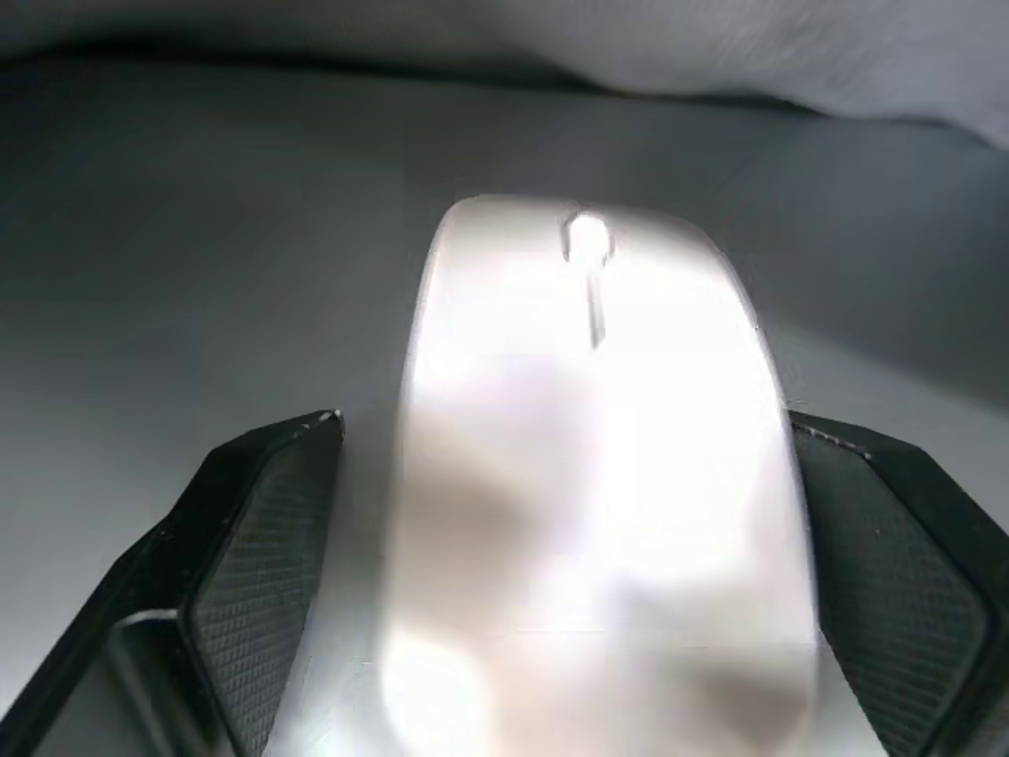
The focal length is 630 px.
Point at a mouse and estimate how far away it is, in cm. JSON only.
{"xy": [601, 587], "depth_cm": 7.3}
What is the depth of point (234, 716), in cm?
6.3
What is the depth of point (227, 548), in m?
0.062
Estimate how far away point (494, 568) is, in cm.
7.4
